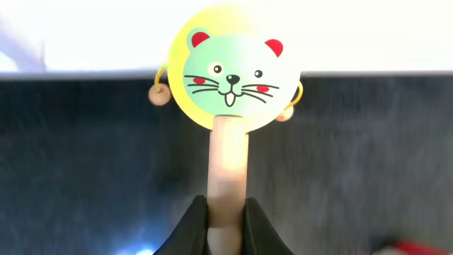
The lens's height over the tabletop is 0.239 m.
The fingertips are 0.138 m off the tabletop.
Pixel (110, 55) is 0.084 m above the tabletop.
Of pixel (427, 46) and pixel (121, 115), pixel (121, 115) is lower.
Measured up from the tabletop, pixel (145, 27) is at 0.083 m.
